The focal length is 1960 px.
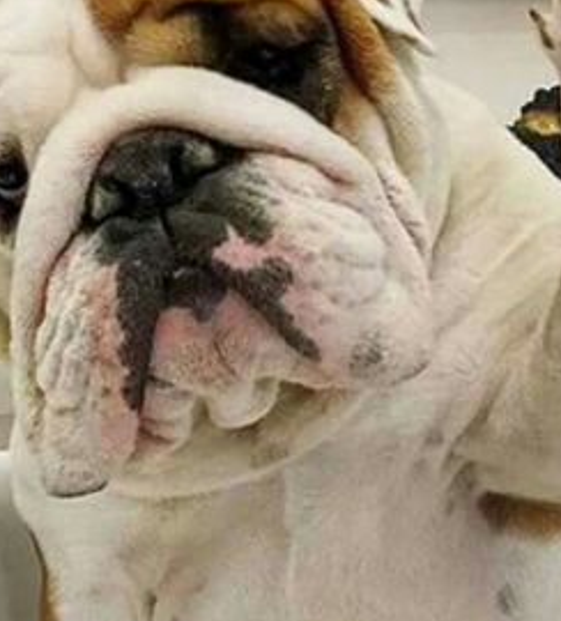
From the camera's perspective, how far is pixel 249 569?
1009mm

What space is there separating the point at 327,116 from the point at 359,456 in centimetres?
19

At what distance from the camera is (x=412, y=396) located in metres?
0.98

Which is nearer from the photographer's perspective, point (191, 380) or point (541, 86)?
point (191, 380)

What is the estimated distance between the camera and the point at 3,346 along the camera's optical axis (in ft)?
3.30

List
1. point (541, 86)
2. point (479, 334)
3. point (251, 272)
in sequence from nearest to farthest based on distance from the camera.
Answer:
1. point (251, 272)
2. point (479, 334)
3. point (541, 86)

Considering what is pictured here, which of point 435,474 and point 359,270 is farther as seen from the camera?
point 435,474

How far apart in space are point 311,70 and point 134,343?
0.50ft

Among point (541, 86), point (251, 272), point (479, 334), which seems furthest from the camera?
point (541, 86)

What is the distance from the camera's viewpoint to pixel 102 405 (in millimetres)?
835

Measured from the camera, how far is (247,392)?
87 cm

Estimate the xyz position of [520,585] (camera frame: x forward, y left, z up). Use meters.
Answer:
(1.01, -0.13, -0.14)

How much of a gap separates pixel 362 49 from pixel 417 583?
0.28 metres

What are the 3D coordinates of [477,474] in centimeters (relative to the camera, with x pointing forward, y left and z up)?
(101, -10, -8)

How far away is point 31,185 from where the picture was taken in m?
0.87

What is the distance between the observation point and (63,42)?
893 mm

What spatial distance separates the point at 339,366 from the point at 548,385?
0.40 feet

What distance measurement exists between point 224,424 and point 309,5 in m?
0.19

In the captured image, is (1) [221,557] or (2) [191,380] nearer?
(2) [191,380]

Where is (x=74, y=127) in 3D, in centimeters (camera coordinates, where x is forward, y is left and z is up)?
(86, 9, 8)

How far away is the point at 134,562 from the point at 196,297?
234 millimetres

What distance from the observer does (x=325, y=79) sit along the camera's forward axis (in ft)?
2.91

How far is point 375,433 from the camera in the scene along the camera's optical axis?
986 millimetres
